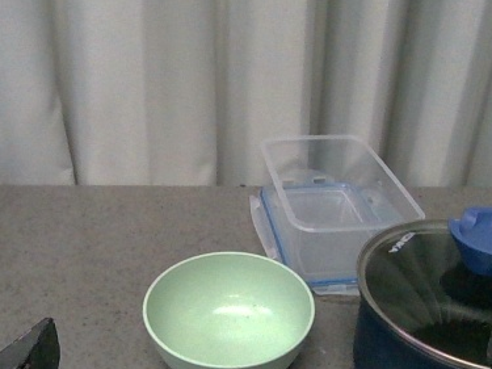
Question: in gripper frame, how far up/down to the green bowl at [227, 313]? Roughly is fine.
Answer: down 0.24 m

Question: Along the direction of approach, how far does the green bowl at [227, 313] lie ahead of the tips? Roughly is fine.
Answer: 0.28 m

